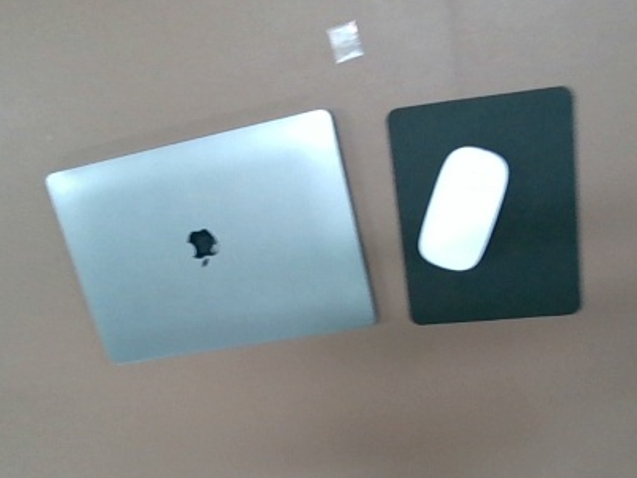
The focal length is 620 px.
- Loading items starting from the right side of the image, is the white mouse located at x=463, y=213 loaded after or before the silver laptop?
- before
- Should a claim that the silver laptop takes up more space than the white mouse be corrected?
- no
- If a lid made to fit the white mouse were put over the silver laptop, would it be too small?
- yes
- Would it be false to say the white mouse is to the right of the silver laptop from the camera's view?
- no
